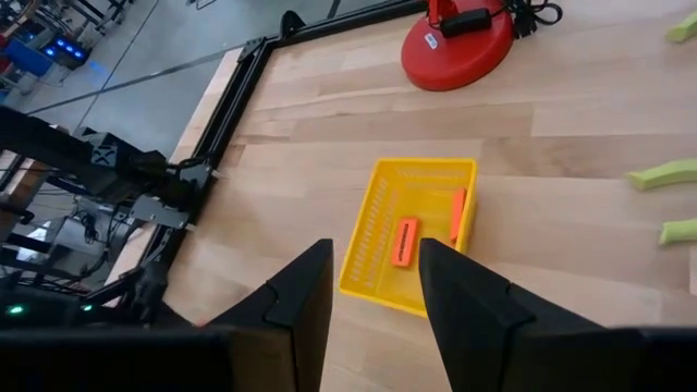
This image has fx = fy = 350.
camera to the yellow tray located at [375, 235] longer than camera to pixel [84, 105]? No.
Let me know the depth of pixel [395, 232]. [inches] About 16.0 inches.
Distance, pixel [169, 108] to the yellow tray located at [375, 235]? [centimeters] About 330.0 centimeters.
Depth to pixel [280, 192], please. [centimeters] About 55.0 centimeters.
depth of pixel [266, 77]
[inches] About 28.6 inches.
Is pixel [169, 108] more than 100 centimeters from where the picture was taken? Yes.
